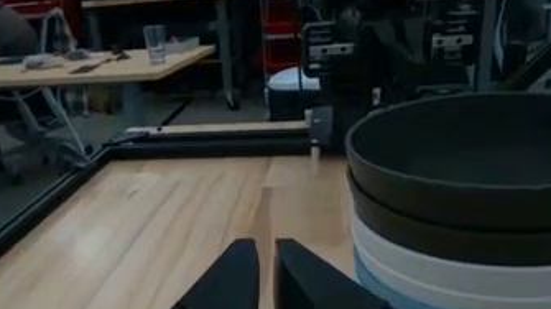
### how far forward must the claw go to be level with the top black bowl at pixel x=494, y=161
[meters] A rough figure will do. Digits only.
0.23

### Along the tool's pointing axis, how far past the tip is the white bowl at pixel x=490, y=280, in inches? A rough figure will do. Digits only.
5

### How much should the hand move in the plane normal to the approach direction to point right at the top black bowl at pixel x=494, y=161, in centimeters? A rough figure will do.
16 right, 5 down

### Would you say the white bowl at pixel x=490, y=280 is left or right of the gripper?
right

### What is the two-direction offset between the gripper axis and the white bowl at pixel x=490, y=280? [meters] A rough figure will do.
0.12 right, 0.08 down

